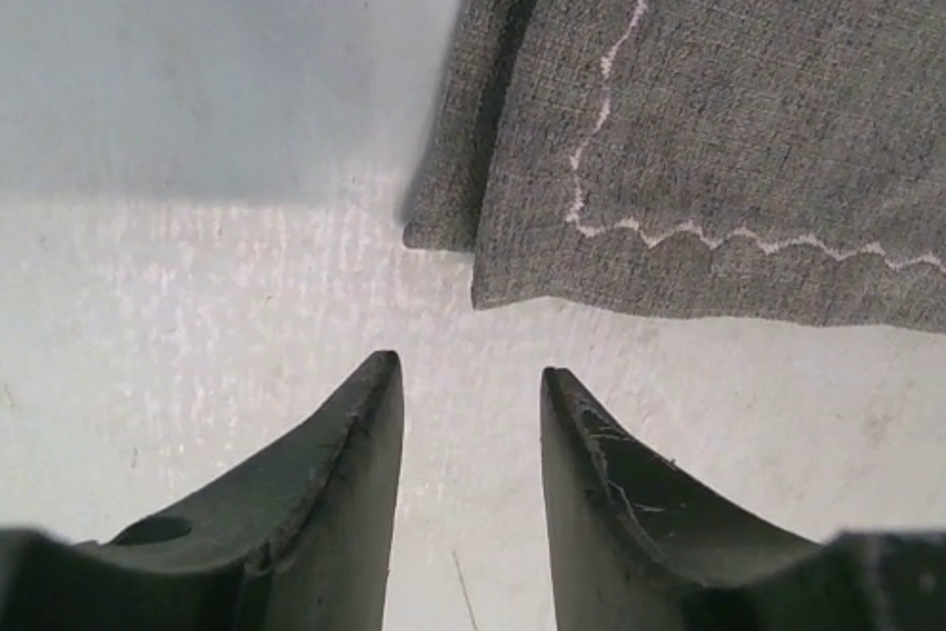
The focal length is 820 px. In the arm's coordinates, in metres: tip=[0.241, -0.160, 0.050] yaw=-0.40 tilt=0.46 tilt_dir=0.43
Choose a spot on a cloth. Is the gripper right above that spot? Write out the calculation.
Cloth: pixel (866, 84)
Going straight down, the gripper lands at: (404, 269)
Error right in the picture ≈ 0.112 m
Error up in the picture ≈ 0.034 m
Picture right, in the arm's axes = (cos(yaw), sin(yaw)) = (cos(-0.40), sin(-0.40)) = (0.921, -0.389)
Picture up, in the arm's axes = (-sin(yaw), cos(yaw)) = (0.389, 0.921)
Move = error right · picture right + error up · picture up = 0.112 · (0.921, -0.389) + 0.034 · (0.389, 0.921) = (0.116, -0.012) m
Goal = tip + move = (0.241, -0.160) + (0.116, -0.012) = (0.357, -0.172) m
Distance to move = √(0.116² + (-0.012)²) = 0.117 m
Lined up (within 0.02 m)? 0.117 ≥ 0.02, so no
